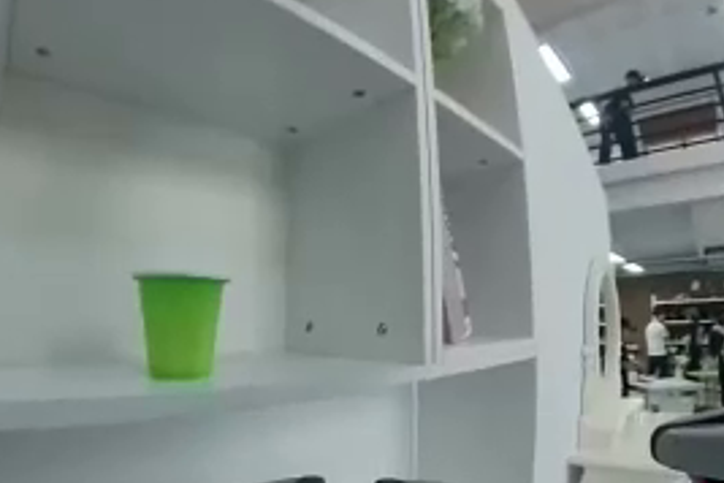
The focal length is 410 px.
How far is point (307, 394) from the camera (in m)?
0.295
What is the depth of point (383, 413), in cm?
70.7
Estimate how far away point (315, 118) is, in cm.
50.3
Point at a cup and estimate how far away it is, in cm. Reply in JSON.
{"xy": [183, 324], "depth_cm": 27.8}
